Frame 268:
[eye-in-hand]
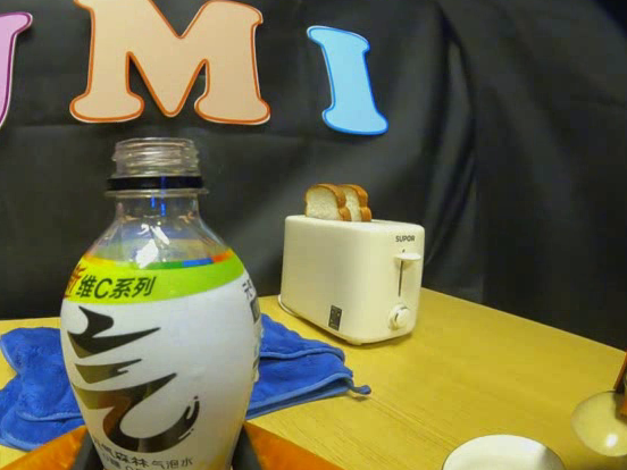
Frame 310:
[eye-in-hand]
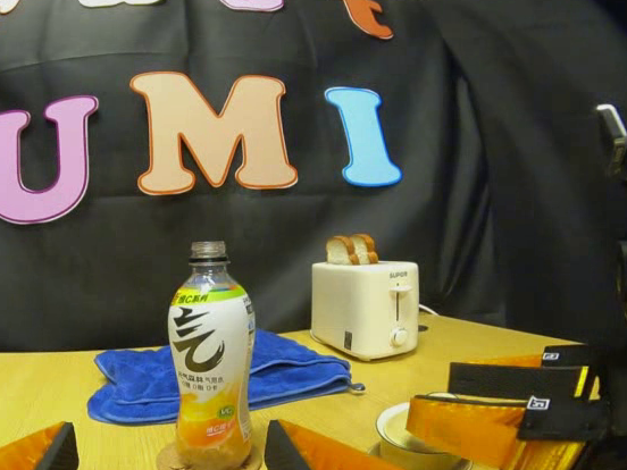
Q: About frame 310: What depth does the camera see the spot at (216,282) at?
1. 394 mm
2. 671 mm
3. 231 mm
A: 3
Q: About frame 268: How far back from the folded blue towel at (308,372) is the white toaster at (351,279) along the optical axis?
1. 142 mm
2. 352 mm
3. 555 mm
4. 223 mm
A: 1
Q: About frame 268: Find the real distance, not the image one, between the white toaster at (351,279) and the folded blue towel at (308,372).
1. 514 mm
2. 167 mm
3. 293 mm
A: 2
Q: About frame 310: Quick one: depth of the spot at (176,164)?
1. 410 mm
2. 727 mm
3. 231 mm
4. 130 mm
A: 2
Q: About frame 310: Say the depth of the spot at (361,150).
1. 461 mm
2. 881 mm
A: 2
